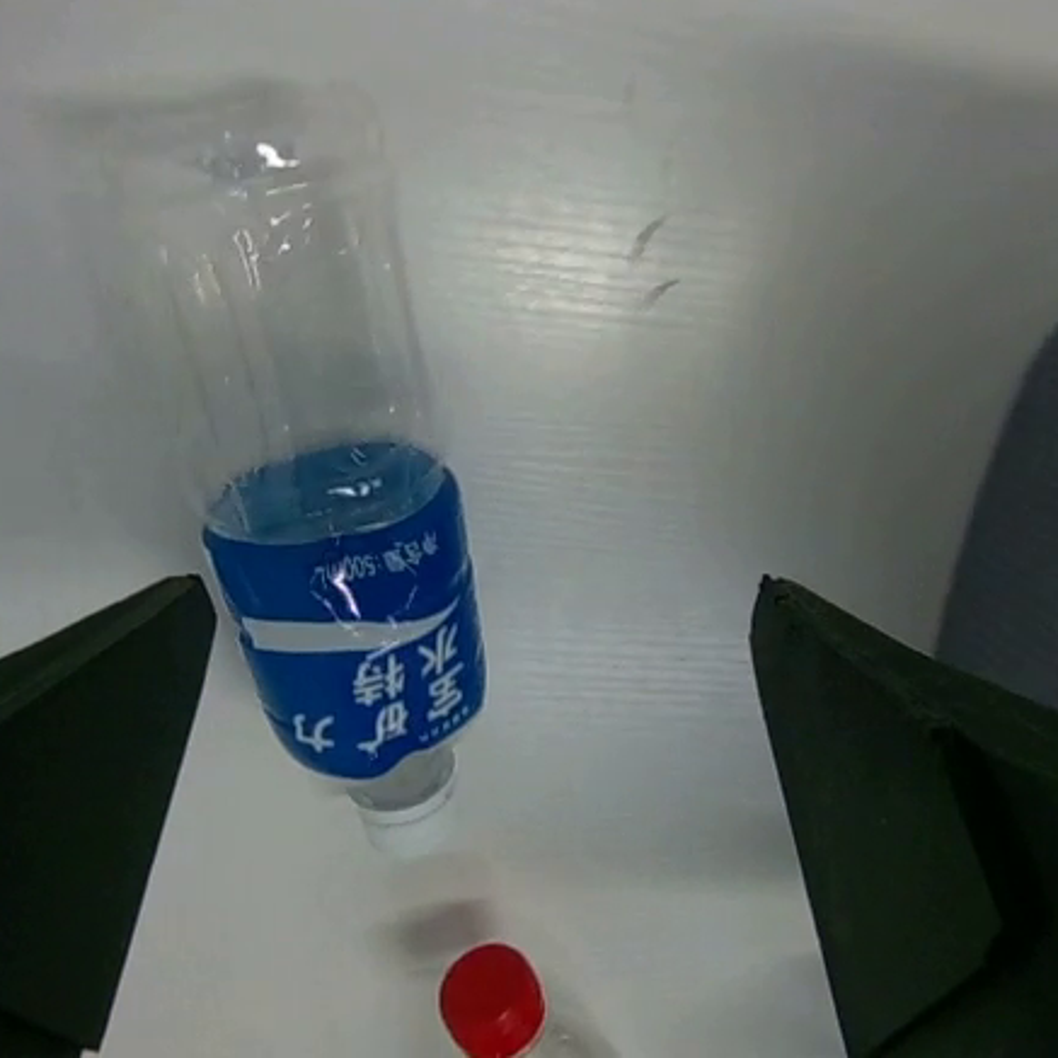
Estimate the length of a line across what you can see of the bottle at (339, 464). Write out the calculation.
Actual size: about 7.1 cm
Opposite edges: (194, 497), (437, 443)
Apparent size = sqrt((437 - 194)^2 + (497 - 443)^2) = 249 px
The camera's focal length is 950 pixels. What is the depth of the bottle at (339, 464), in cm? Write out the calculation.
Distance from the camera = focal length * actual size / apparent size = 950 * 7.1 / 249 = 27.1 cm
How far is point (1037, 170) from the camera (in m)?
0.293
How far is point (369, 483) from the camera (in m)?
0.229
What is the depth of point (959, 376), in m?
0.308
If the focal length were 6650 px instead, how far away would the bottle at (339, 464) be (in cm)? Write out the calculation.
Distance from the camera = focal length * actual size / apparent size = 6650 * 7.1 / 249 = 189.6 cm
